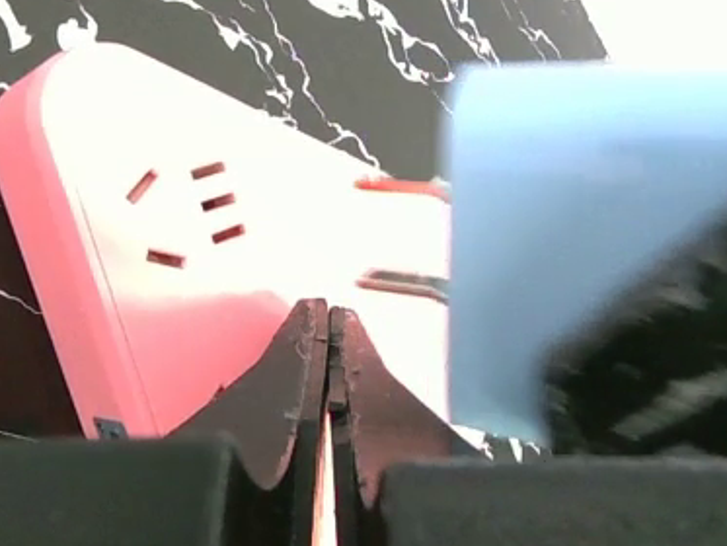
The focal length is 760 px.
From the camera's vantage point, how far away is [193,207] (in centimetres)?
14.0

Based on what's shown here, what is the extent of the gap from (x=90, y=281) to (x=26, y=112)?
30mm

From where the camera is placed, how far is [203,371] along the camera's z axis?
13.8cm

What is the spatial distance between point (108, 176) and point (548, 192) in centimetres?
8.3

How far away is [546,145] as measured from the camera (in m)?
0.073

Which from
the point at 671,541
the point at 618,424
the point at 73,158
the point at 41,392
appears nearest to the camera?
the point at 671,541

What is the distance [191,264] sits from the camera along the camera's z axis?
138mm

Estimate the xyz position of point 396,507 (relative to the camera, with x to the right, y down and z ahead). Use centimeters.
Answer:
(0.1, 1.1, 3.5)

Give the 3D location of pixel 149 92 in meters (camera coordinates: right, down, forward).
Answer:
(-0.039, -0.033, 0.135)

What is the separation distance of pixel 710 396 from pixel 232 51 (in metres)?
0.165

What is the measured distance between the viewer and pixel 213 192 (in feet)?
0.469

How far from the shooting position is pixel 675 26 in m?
0.475

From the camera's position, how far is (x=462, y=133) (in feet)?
0.251

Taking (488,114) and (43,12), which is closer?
(488,114)

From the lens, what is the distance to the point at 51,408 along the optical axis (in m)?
0.149

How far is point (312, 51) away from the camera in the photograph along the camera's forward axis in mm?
226

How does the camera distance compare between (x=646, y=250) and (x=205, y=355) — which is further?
(x=205, y=355)

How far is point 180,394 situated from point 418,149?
6.12 inches

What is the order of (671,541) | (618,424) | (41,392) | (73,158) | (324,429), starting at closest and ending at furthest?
(671,541) → (618,424) → (324,429) → (73,158) → (41,392)

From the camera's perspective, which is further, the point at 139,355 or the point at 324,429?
the point at 139,355

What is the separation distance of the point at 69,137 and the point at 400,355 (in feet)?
0.277

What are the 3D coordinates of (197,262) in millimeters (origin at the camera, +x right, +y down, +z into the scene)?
(-31, -2, 139)

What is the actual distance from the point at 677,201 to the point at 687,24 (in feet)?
1.524
